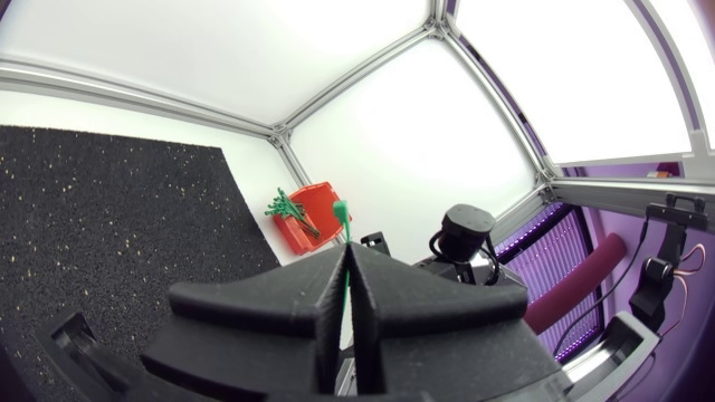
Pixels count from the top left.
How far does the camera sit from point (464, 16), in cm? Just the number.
61.2
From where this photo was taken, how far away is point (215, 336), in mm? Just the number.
33
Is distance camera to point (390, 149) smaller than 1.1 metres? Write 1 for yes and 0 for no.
1
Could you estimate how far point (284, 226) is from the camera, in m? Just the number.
0.614
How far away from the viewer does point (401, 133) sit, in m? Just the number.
0.845
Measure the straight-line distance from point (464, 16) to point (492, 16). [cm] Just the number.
13.6
